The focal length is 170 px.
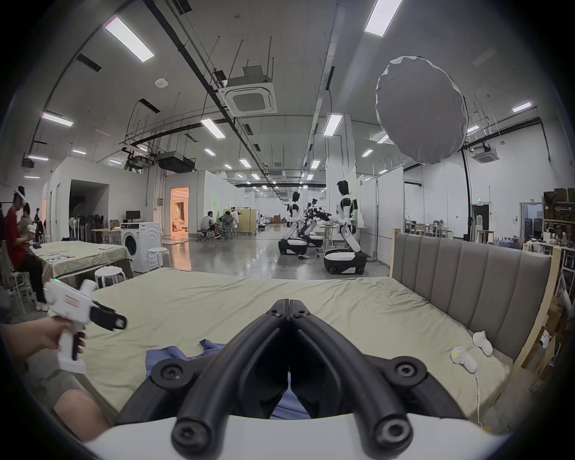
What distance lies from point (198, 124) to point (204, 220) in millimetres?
3729

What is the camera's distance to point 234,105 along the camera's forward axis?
2849 mm

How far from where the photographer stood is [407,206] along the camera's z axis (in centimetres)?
976.7

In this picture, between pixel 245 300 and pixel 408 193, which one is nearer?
pixel 245 300

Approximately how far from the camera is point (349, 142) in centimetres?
607.3

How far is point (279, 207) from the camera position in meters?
8.576

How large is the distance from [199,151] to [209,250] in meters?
6.699

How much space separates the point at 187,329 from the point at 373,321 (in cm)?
77.0

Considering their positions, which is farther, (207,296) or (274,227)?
(274,227)

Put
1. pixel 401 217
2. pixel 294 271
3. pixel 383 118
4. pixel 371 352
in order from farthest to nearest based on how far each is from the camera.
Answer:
pixel 294 271, pixel 401 217, pixel 383 118, pixel 371 352

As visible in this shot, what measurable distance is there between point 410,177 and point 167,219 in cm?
1508.4

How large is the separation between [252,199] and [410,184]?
1067.3 cm

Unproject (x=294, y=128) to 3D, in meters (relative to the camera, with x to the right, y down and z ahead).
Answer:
(0.341, -4.671, 6.912)

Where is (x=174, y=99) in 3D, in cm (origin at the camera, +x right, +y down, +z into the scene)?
(-413.8, -478.3, 411.2)

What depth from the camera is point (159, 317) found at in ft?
1.803

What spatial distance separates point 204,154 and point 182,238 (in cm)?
506.4

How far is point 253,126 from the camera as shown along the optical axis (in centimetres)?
697.3

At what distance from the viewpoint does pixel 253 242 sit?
6492 millimetres

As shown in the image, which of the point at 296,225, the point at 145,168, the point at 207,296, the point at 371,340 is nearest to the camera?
the point at 371,340

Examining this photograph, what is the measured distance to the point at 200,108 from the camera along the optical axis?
4966mm

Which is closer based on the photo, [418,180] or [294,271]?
[294,271]

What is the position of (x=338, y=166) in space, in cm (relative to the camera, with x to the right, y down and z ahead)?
(202.3, -251.9, 625.1)

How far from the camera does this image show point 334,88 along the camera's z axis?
14.174ft
